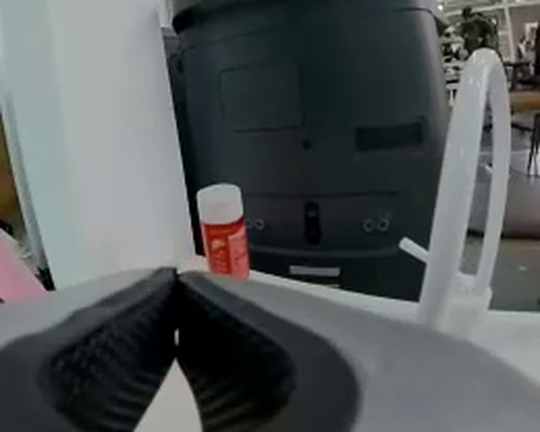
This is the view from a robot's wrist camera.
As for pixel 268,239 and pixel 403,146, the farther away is pixel 268,239.
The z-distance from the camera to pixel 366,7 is 47 centimetres.
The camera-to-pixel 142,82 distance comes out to 49 centimetres.
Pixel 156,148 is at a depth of 55 centimetres.
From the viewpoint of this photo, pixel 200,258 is 64 centimetres away.
